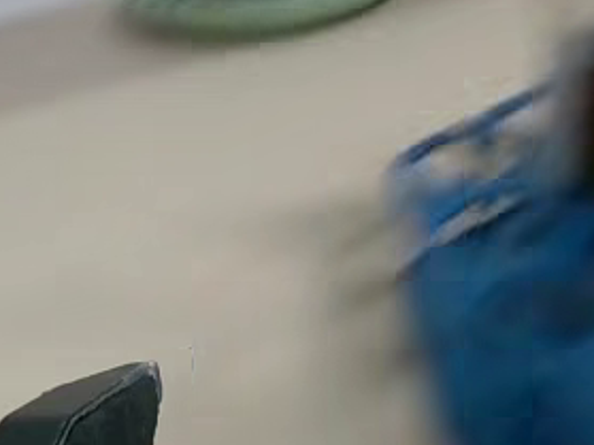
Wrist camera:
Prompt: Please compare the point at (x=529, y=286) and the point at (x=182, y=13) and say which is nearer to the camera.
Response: The point at (x=529, y=286)

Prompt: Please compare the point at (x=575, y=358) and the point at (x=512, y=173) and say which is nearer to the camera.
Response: The point at (x=575, y=358)

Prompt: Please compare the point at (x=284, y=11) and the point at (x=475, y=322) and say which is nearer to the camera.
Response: The point at (x=475, y=322)

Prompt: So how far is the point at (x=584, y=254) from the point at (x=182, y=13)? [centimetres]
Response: 35.6 cm

